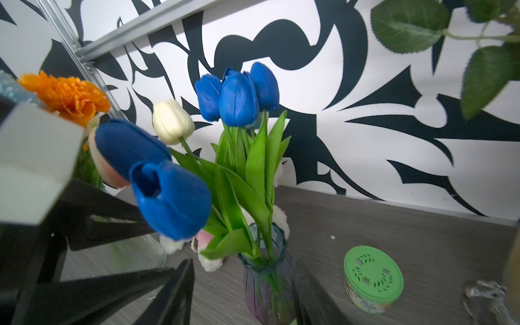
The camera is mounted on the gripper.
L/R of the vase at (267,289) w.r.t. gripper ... Right
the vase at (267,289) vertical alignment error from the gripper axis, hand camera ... Down by 5.7 inches
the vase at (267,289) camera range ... 9.0 inches
